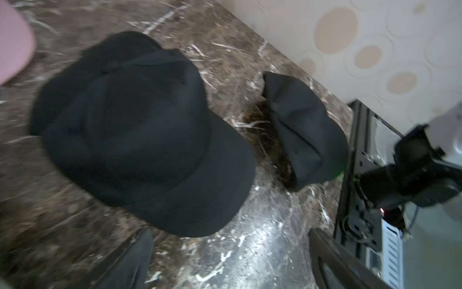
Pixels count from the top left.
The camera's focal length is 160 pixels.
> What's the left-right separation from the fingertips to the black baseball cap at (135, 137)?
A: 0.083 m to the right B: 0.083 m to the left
B
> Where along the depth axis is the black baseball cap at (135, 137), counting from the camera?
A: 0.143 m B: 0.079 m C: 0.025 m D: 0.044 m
A
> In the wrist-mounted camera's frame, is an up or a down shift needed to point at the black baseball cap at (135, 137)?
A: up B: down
A
